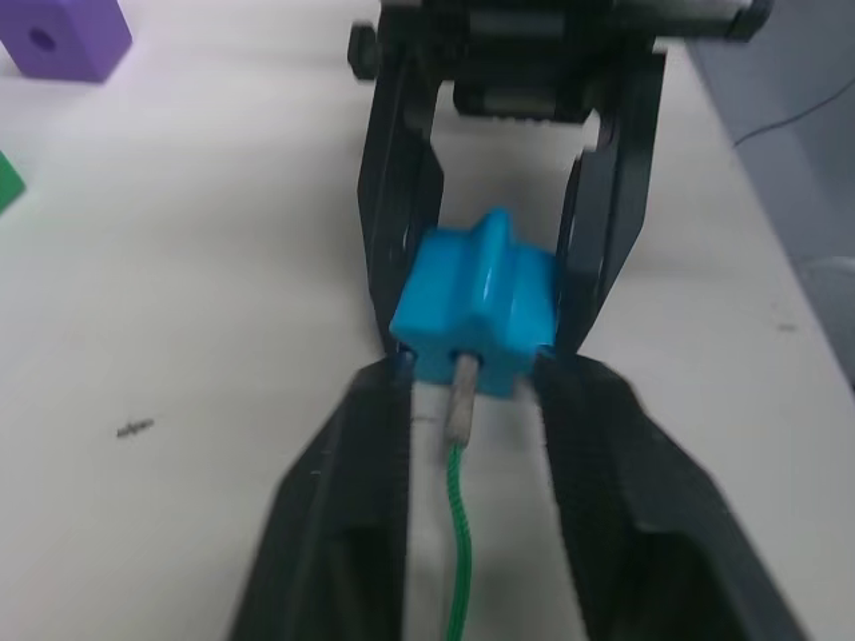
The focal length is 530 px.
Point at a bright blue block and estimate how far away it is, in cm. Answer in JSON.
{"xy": [476, 297], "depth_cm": 9.7}
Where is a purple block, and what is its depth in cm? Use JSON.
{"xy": [55, 39], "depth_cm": 17.2}
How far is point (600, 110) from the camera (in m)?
0.121
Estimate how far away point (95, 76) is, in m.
0.182
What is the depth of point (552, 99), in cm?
13.0
